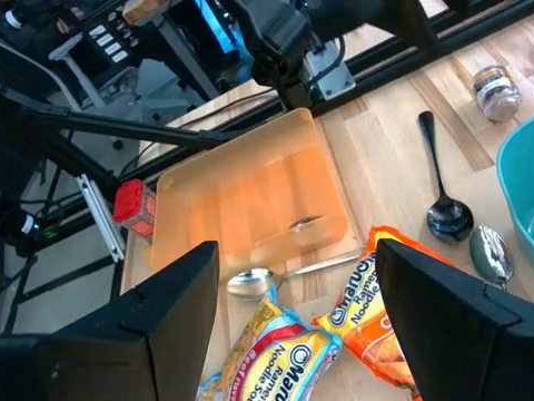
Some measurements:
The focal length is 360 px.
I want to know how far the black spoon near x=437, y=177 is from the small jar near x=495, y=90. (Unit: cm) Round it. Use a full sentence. In the real scene, the black spoon near x=437, y=177 and the small jar near x=495, y=90 are separated by 12 cm, point to point.
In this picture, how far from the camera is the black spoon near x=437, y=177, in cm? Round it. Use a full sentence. The estimated depth of the black spoon near x=437, y=177 from the camera is 42 cm.
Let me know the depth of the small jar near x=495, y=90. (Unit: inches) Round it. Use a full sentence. In camera coordinates, the small jar near x=495, y=90 has a depth of 16 in.
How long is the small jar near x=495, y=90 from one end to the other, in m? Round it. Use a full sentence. In the real world, the longest dimension of the small jar near x=495, y=90 is about 0.07 m.
